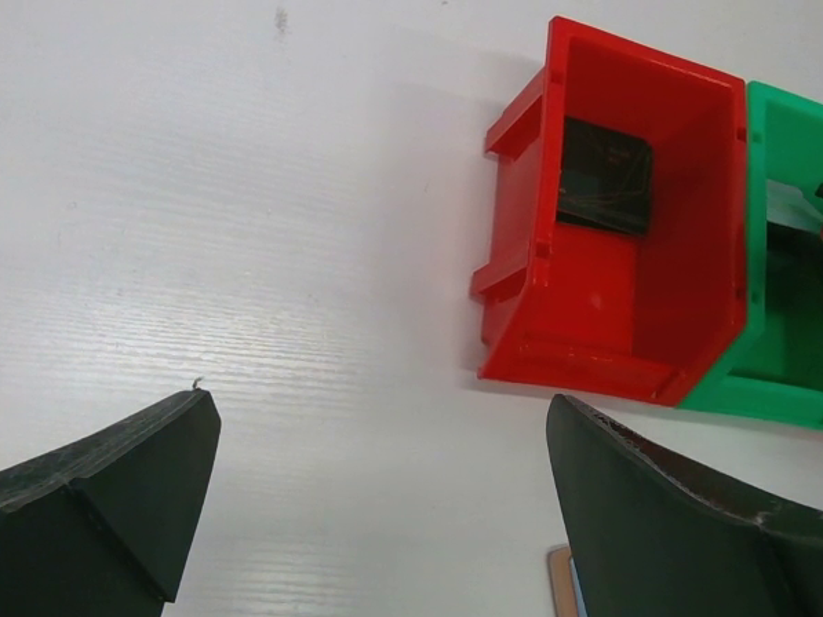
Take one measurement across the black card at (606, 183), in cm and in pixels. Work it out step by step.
Actual size ≈ 6.2 cm
Endpoints: (602, 229), (611, 130)
Apparent size = √((611 − 602)² + (229 − 130)²) = 99 px
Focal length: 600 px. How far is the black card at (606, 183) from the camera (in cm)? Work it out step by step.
Depth = focal length × actual size ÷ apparent size = 600 × 6.2 ÷ 99 = 37.6 cm
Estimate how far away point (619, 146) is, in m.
0.364
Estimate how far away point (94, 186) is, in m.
0.296
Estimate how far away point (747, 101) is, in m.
0.321
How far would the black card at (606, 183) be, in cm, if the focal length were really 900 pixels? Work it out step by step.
Depth = focal length × actual size ÷ apparent size = 900 × 6.2 ÷ 99 = 56.4 cm
